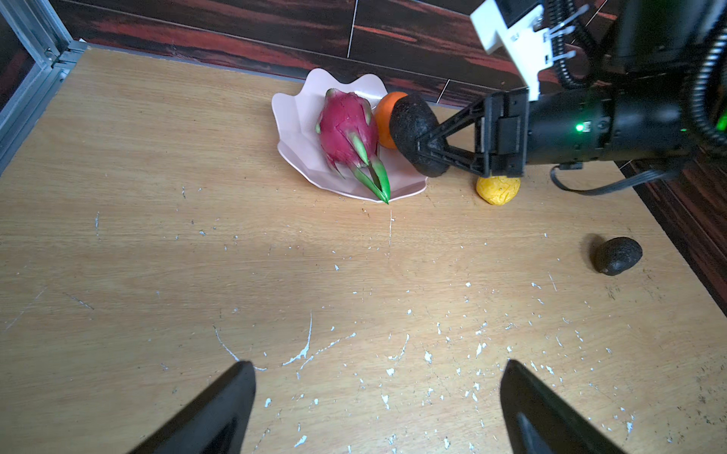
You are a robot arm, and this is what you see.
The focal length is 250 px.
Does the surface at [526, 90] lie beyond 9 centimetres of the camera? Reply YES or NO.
YES.

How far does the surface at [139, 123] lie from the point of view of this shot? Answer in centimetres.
Roughly 35.3 centimetres.

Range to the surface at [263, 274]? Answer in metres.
Roughly 0.299 metres.

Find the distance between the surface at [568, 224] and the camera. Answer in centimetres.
Roughly 49.0 centimetres.

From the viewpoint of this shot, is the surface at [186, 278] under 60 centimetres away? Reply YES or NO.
YES.

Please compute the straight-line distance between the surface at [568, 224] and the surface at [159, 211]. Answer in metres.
Roughly 0.659 metres.

